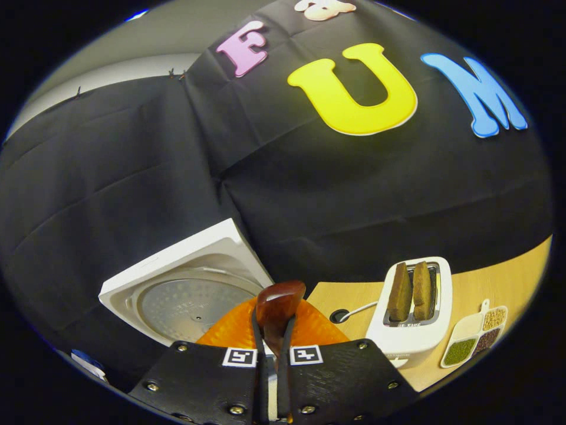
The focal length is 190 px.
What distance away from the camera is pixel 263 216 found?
2.208 feet

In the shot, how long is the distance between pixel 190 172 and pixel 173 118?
0.843ft

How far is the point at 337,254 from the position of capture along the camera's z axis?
0.583 meters

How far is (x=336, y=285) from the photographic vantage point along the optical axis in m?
0.542

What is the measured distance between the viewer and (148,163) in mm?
563

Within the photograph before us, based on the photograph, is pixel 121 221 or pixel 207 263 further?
pixel 121 221

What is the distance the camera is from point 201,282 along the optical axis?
17.8cm

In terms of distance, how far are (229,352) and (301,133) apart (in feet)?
1.769

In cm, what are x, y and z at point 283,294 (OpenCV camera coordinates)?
(0.1, 4.9, 9.3)

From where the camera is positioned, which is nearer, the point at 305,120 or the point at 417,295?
the point at 417,295

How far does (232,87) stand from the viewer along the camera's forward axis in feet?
1.677

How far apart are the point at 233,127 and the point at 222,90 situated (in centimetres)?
18.6

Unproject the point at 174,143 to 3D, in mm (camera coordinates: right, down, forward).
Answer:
(-386, -288, 562)

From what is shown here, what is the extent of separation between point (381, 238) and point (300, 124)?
43.1 centimetres

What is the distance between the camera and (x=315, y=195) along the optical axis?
54.8 centimetres

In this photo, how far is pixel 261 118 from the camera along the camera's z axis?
52.0 cm

